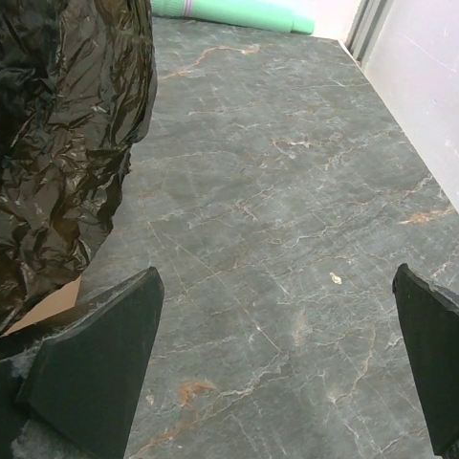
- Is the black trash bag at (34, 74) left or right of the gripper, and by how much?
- Estimate: 6.3 centimeters to the left.
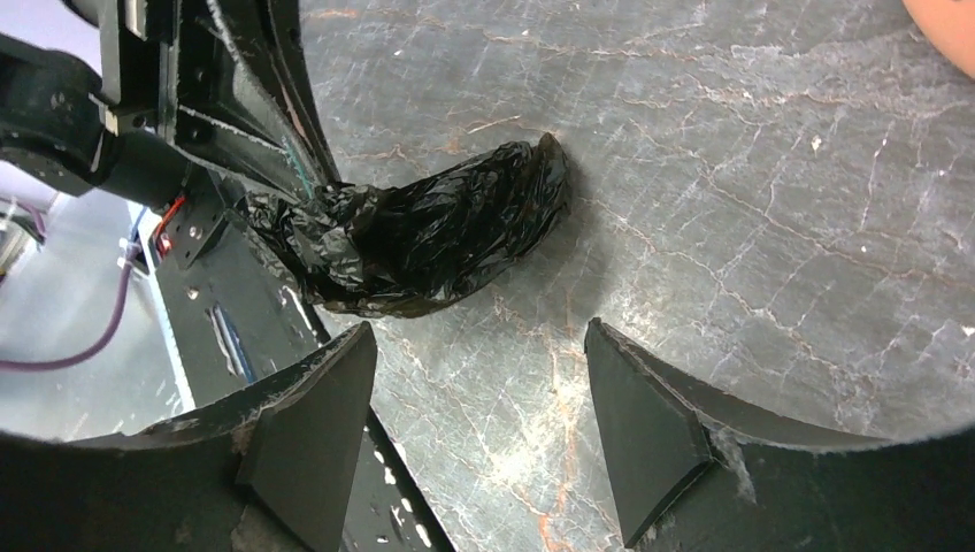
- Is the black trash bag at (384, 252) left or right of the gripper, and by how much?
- Estimate: 3.8 centimeters to the left.
